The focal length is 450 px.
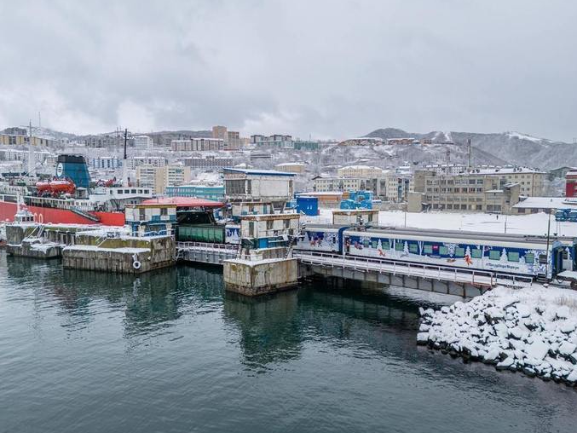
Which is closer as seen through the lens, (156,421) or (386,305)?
(156,421)

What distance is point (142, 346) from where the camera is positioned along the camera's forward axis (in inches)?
1334

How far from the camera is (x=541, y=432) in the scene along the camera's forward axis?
22.5m

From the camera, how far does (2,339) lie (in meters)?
34.8

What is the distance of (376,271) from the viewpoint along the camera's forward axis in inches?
1784

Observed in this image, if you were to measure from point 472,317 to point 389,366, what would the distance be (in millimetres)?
8133

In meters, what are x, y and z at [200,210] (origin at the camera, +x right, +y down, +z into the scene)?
(-14.68, -1.04, 75.22)

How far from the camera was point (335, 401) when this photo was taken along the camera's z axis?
25859 millimetres

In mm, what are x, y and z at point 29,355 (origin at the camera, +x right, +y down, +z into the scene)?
(-18587, 9946, 31883)

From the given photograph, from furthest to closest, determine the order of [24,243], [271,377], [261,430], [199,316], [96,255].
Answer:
1. [24,243]
2. [96,255]
3. [199,316]
4. [271,377]
5. [261,430]

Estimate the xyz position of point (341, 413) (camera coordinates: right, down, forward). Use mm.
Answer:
(2862, 10721, 24534)

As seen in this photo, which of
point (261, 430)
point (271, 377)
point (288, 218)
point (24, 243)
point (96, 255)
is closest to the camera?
point (261, 430)

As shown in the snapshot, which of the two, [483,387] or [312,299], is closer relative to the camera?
[483,387]

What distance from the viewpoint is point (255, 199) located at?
77658 mm

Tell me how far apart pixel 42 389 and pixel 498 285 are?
3414 cm

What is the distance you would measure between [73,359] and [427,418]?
23602mm

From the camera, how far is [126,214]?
63.9 m

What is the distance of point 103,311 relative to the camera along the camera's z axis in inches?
1710

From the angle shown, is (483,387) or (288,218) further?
(288,218)

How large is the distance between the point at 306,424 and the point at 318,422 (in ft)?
2.23

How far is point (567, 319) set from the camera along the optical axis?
29982mm

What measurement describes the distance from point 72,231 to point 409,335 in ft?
202

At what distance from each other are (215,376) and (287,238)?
81.5 ft
